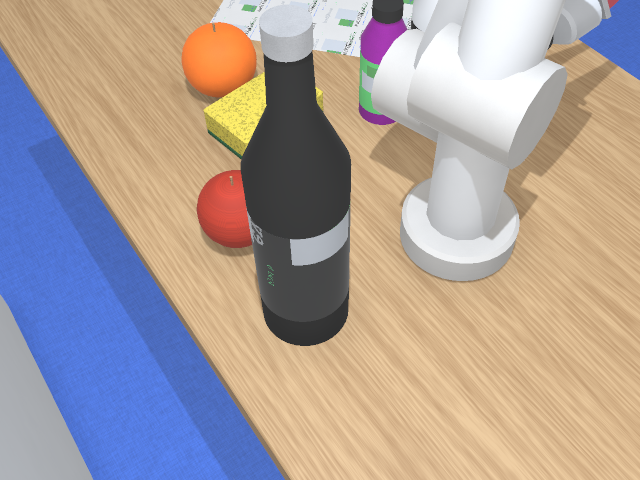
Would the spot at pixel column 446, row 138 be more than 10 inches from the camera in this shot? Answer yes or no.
yes

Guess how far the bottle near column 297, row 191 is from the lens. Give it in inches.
18.3 inches

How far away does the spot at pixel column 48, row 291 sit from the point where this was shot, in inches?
56.3 inches

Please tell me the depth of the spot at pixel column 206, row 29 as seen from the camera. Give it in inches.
30.3 inches

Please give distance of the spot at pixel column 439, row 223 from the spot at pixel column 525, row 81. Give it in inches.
6.8 inches

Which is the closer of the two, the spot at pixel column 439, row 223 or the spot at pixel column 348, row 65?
the spot at pixel column 439, row 223

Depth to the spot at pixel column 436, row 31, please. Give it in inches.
22.1 inches

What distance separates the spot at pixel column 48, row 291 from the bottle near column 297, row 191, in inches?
43.6 inches

